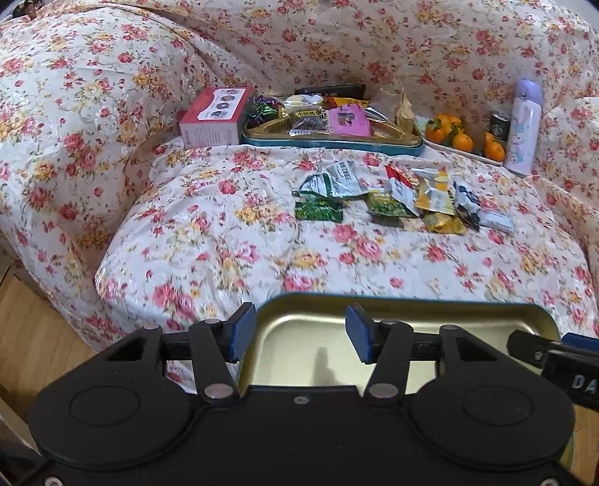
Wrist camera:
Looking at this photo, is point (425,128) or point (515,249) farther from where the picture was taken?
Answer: It's point (425,128).
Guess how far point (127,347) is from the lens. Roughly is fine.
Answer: Approximately 77 millimeters.
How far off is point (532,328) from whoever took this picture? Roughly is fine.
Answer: Around 222 millimeters.
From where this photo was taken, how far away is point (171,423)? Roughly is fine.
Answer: Maybe 45 millimeters.
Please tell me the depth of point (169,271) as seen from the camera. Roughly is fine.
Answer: 276 millimeters.
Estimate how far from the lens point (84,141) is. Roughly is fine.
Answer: Its depth is about 258 millimeters.
